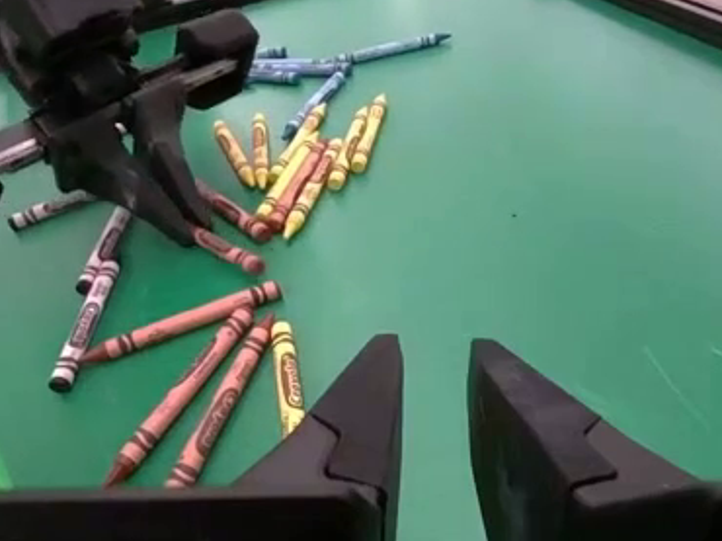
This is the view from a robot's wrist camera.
Query: Would 'it's to the right of the brownish-red crayon @ <174, 403>' be a correct hint for locating the yellow crayon @ <363, 147> in this photo?
Result: yes
Query: If a sideways scanning beam hits the yellow crayon @ <363, 147> after the brownish-red crayon @ <174, 403>, is it travelling toward the left or right?
Result: right
